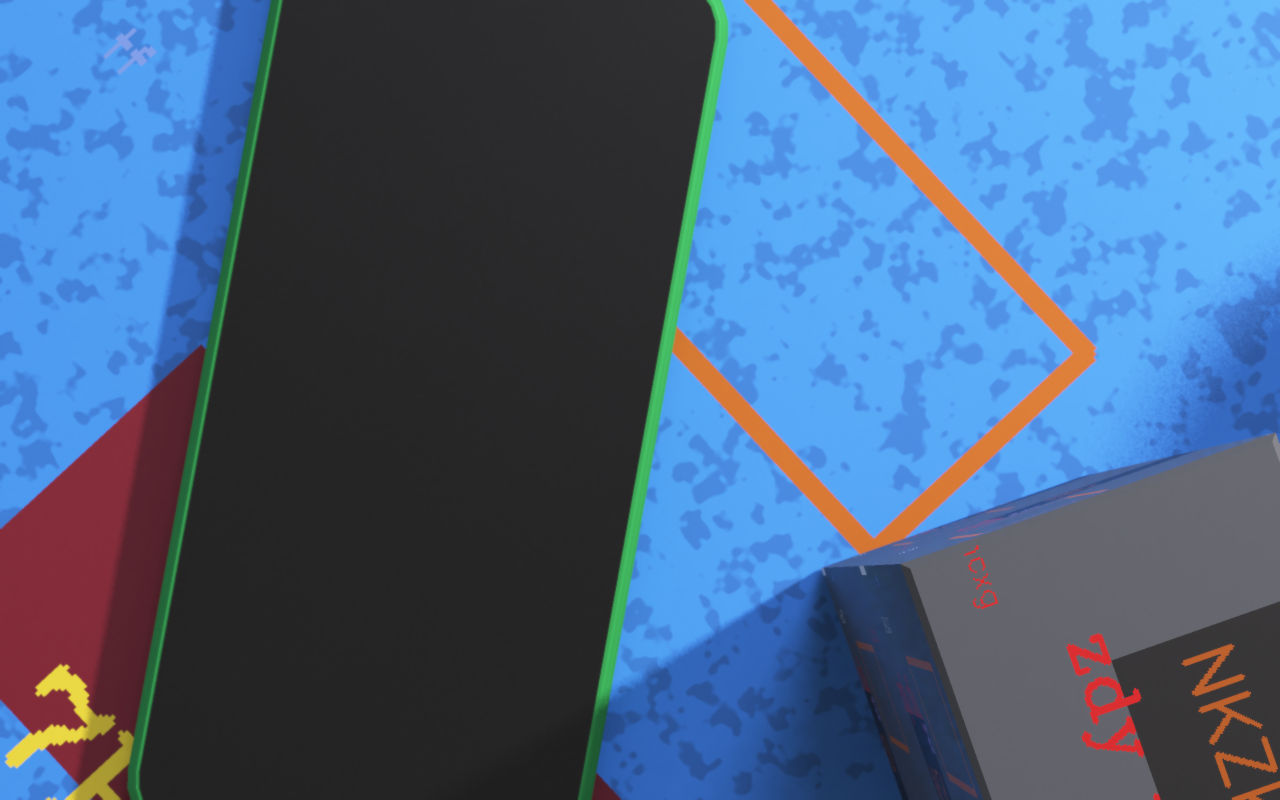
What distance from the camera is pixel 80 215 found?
61.0 cm

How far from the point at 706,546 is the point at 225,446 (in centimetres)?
7.6

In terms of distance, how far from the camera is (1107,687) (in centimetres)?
41.9

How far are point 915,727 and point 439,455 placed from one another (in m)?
0.124

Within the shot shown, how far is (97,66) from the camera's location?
2.003 feet

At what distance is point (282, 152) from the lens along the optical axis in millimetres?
602

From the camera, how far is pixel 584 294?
0.601 metres

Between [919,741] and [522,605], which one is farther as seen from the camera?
[522,605]

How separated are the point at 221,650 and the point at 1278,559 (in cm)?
22.3

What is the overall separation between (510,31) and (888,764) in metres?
0.127

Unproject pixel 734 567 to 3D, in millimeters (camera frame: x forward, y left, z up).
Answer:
(607, -15, -26)

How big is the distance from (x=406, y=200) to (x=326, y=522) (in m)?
0.051

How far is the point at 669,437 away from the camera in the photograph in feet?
1.995

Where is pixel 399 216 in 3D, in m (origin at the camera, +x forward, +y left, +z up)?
(0.601, 0.037, 0.028)

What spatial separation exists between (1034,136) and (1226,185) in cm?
3.1

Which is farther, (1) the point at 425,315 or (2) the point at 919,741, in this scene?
(1) the point at 425,315

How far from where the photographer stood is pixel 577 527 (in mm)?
599

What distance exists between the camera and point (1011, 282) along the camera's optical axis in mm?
609

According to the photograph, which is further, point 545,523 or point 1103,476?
point 545,523

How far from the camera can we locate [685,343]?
60.9cm

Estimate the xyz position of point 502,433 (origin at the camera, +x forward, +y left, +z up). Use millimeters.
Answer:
(600, 21, -5)
